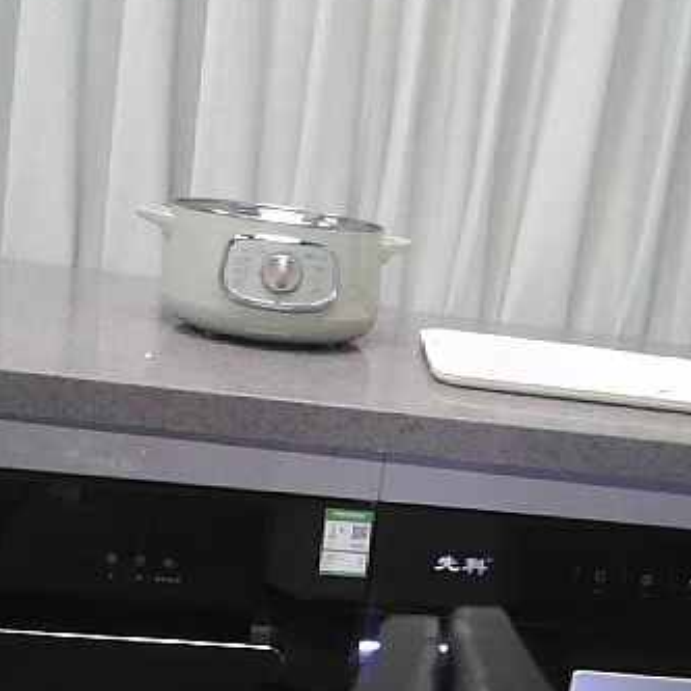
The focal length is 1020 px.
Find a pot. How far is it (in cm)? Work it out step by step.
Pixel: (250, 270)
Edge pixels: (164, 257), (380, 288)
Apparent size = √((380 - 164)² + (288 - 257)²) = 218 px
True size ≈ 23.2 cm
Depth = focal length · true size / apparent size = 1020 · 23.2 / 218 = 108.6 cm
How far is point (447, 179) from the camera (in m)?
1.497
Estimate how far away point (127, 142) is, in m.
1.432
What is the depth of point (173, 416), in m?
0.886
